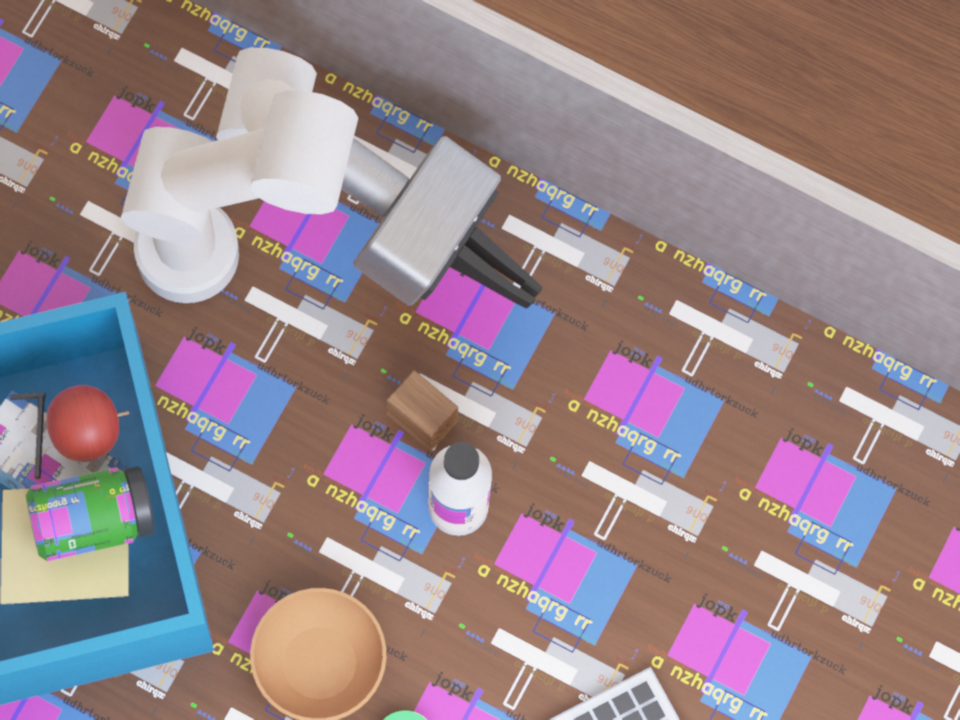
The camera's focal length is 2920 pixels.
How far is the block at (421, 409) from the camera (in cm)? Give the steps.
Real size ≈ 5.9 cm
Opposite edges: (397, 389), (447, 431)
Apparent size = √((447 - 397)² + (431 - 389)²) = 65 px
Distance = focal length × real size / apparent size = 2920 × 5.9 / 65 = 265.0 cm
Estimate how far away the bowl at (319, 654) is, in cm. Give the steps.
Real size ≈ 11.6 cm
Opposite edges: (251, 654), (385, 654)
Apparent size = 385 - 251 = 134 px
Distance = focal length × real size / apparent size = 2920 × 11.6 / 134 = 252.8 cm
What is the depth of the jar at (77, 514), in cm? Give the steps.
Real size ≈ 10.0 cm
Opposite edges: (31, 525), (149, 499)
Apparent size = √((149 - 31)² + (525 - 499)²) = 121 px
Distance = focal length × real size / apparent size = 2920 × 10.0 / 121 = 241.3 cm
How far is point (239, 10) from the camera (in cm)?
268.7
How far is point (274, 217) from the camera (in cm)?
266.8
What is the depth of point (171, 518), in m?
2.46
